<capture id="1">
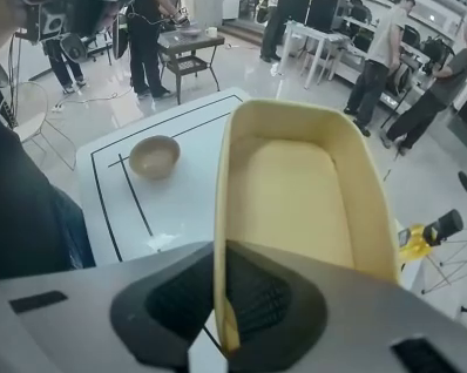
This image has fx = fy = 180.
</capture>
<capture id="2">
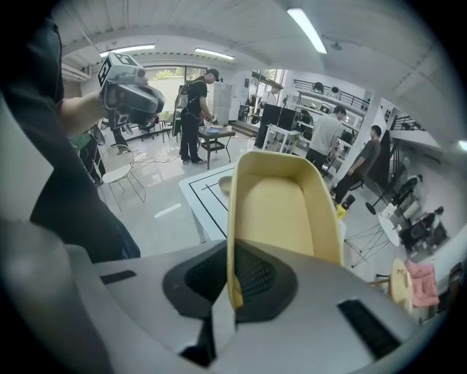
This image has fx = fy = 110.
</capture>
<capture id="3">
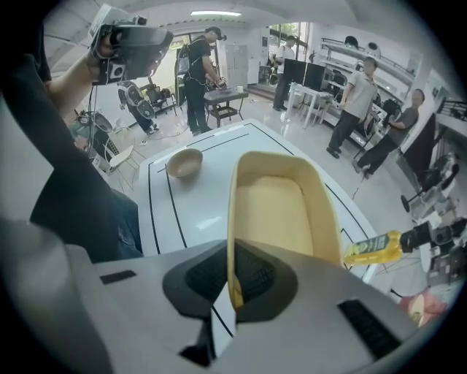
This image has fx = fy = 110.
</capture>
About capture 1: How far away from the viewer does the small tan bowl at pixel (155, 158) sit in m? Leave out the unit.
0.40
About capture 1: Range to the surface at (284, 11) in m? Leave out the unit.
1.57
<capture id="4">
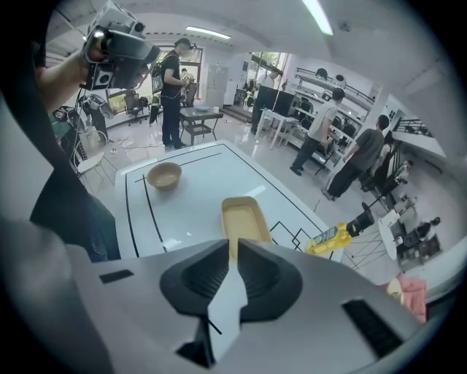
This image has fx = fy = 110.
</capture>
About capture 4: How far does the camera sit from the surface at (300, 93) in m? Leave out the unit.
1.99
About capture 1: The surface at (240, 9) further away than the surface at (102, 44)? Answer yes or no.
yes
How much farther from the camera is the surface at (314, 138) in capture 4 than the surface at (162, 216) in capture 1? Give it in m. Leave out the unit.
1.02
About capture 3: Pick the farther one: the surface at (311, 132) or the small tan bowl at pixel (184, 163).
surface at (311, 132)
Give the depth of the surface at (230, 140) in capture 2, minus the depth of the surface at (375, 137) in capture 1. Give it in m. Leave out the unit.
1.59
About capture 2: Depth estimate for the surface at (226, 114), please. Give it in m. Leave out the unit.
4.45
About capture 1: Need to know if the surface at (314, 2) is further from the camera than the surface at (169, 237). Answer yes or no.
yes
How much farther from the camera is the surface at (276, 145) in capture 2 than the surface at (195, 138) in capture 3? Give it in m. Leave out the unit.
2.68
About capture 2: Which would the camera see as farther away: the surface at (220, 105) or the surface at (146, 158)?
surface at (220, 105)
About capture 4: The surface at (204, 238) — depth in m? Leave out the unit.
0.27
